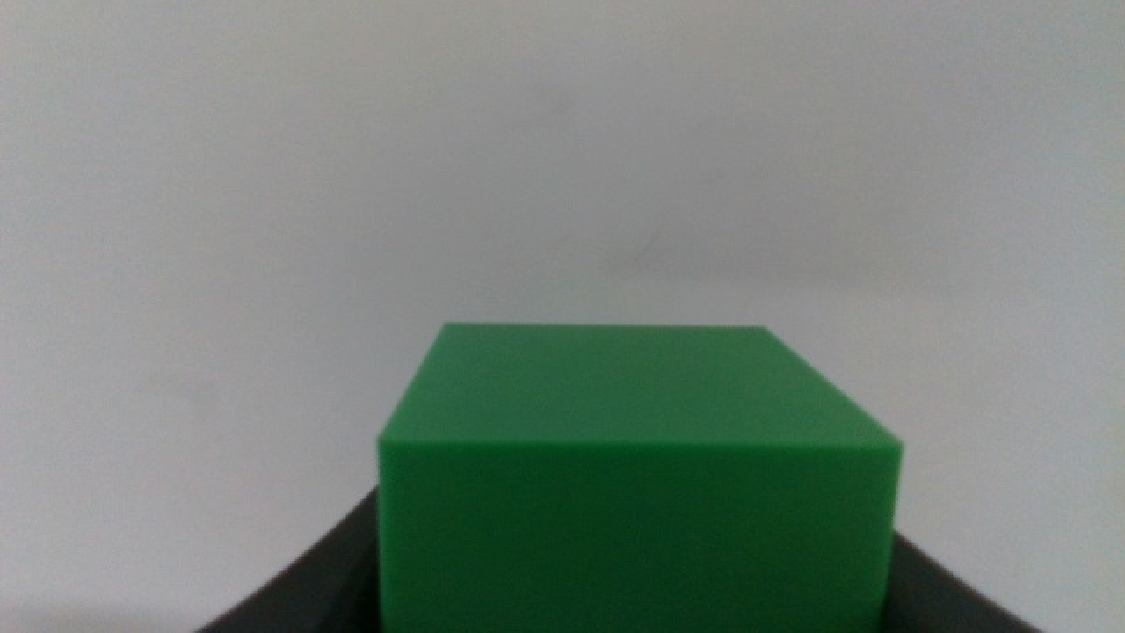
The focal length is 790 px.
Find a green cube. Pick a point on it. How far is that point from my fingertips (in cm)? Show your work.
Where the fingertips would meet: at (599, 535), depth ≈ 11.9 cm
Green cube: at (638, 477), depth ≈ 7.6 cm
Ahead = object depth - fingertip depth = 7.6 - 11.9 = -4.3 cm
Right of the fingertips ≈ 0.1 cm
Down from the fingertips ≈ -1.7 cm
Distance = sqrt(ahead^2 + right^2 + down^2) = sqrt((-4.3)^2 + 0.1^2 + (-1.7)^2) = 4.6 cm
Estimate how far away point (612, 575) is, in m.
0.078
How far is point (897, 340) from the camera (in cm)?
18.2
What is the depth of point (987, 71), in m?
0.174
